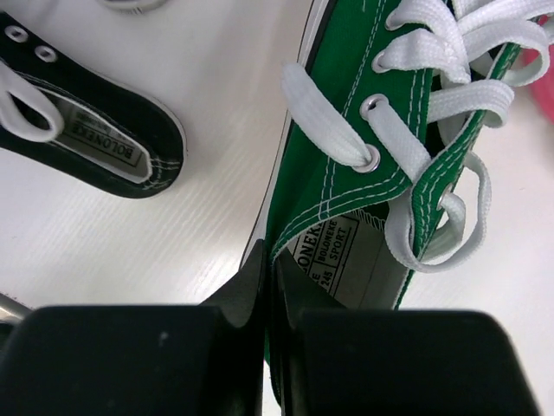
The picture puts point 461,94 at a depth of 11.9 centimetres.
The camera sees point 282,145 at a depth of 23.3 centimetres.
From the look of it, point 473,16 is 12.1 centimetres from the camera.
